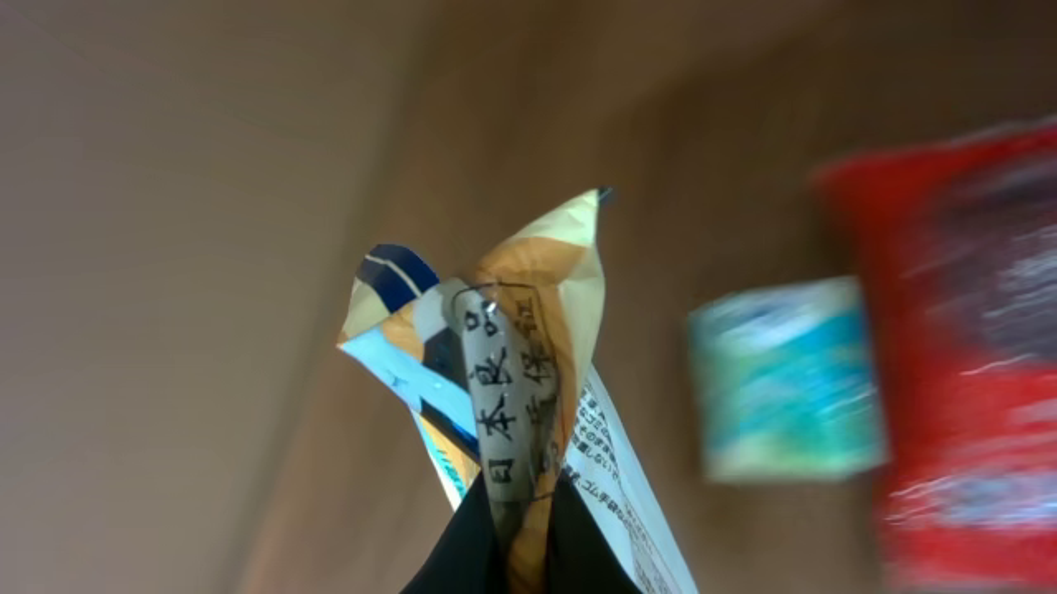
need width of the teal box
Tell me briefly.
Something like 2.9 in.
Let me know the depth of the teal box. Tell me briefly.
Maybe 8.7 in.
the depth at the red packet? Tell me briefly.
Estimated at 7.4 in.
